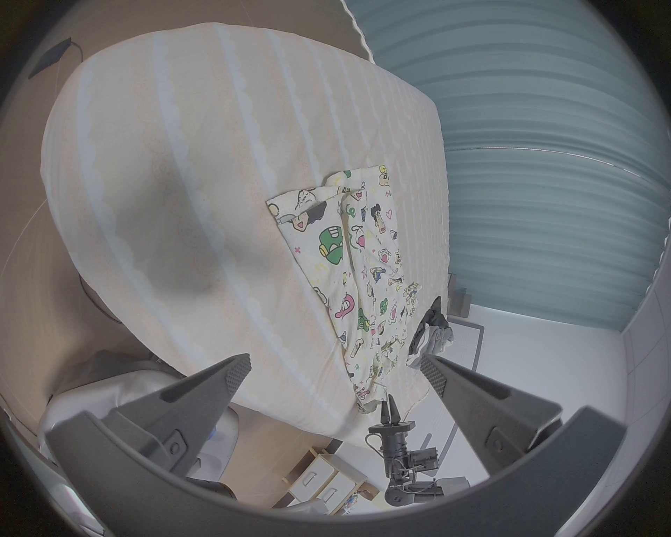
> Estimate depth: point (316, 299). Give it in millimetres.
Roughly 252 millimetres
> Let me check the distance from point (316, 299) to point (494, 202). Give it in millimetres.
Roughly 1618 millimetres
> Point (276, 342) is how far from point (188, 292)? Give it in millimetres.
Roughly 122 millimetres
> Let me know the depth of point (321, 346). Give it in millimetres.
Roughly 276 millimetres
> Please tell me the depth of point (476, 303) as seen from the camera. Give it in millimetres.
Roughly 1763 millimetres
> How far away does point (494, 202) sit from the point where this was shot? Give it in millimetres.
Roughly 1087 millimetres
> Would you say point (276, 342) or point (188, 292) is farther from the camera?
Point (276, 342)
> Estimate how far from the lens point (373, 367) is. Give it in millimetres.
Roughly 420 millimetres
